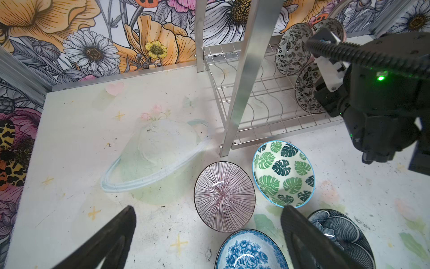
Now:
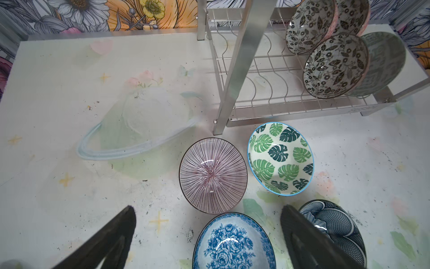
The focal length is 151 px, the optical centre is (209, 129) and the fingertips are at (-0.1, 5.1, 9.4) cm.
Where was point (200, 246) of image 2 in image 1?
[219, 264]
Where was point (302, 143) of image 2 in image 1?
[301, 157]
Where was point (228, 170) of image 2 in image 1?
[237, 189]
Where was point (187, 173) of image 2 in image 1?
[201, 196]
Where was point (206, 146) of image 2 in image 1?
[215, 169]
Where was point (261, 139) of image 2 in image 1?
[264, 156]
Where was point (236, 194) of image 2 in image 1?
[247, 211]
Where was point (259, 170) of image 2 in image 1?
[265, 186]
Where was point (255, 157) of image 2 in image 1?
[261, 174]
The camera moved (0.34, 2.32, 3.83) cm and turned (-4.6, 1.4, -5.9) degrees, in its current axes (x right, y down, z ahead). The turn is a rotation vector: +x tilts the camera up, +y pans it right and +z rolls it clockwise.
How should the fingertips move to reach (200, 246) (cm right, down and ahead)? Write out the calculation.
Same point in image 1: (219, 264)
Lens distortion: small
Without the rotation = (219, 264) rotated by (4.6, -1.4, 5.9) degrees = (202, 244)
Parallax in x = 202 − 200 = 2 px, too small to triangulate
Estimated depth ≈ 22.5 cm
Right of the camera ≈ -1.4 cm
Down from the camera ≈ 16.3 cm
From the fingertips = (right, down, depth) − fingertips = (-1.4, 16.3, 22.5) − (-0.1, 5.1, 9.4) = (-1.3, 11.2, 13.1) cm
Between the fingers? no
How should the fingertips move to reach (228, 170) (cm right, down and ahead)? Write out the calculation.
Same point in image 1: (237, 189)
Lens distortion: small
Without the rotation = (237, 189) rotated by (4.6, -1.4, 5.9) degrees = (227, 177)
Parallax in y = 177 − 170 = 7 px, too small to triangulate
Estimated depth ≈ 28.9 cm
Right of the camera ≈ 3.5 cm
Down from the camera ≈ 7.4 cm
From the fingertips = (right, down, depth) − fingertips = (3.5, 7.4, 28.9) − (-0.1, 5.1, 9.4) = (3.6, 2.3, 19.5) cm
Between the fingers? no
